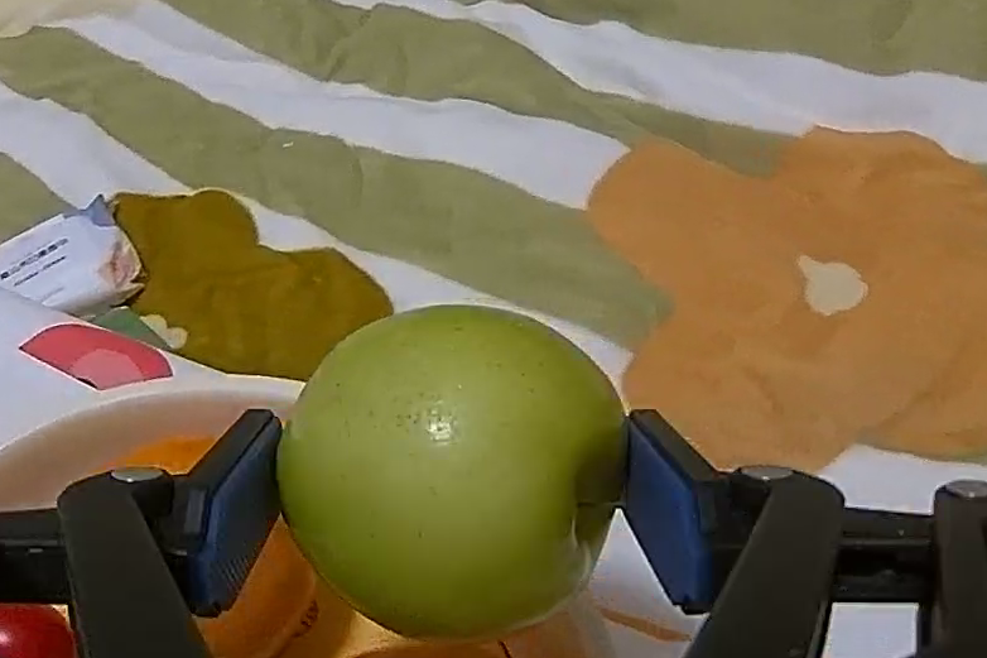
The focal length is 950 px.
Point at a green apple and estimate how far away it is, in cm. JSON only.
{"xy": [452, 469], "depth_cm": 11.5}
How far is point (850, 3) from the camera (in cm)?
58.5
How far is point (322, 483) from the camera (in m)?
0.12
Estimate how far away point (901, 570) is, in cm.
8.6
